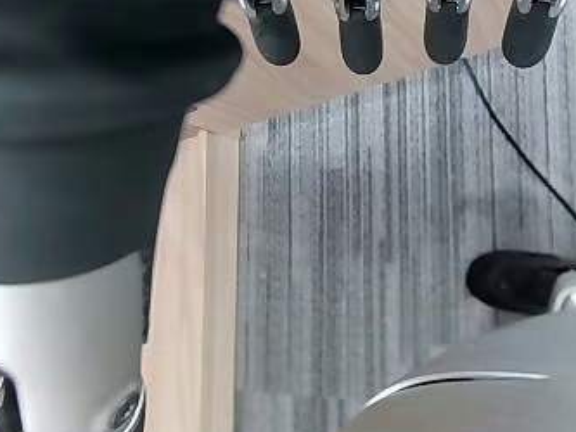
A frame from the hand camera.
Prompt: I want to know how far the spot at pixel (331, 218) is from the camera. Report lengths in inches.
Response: The spot at pixel (331, 218) sits about 27.3 in away.

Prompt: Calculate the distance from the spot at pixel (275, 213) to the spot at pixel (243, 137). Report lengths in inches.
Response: 4.6 in or so.

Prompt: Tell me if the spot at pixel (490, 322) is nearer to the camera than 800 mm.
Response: Yes.

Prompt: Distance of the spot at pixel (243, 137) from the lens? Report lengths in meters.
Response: Roughly 0.757 m from the viewpoint.

